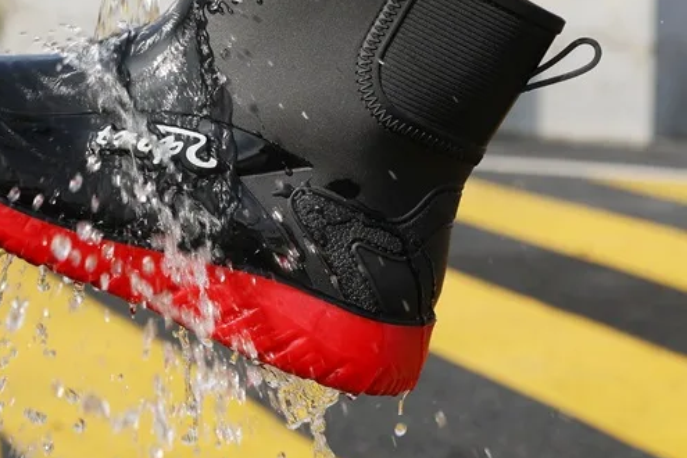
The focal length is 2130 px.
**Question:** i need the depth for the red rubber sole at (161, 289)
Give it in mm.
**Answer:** 889 millimetres

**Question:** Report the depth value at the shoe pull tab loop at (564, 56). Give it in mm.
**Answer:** 1016 millimetres

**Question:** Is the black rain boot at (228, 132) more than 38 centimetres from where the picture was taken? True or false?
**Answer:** true

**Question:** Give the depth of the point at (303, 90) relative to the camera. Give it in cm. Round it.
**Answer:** 92 centimetres

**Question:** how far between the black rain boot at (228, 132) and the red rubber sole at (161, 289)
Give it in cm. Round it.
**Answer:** 8 centimetres

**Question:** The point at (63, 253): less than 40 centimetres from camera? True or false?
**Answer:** false

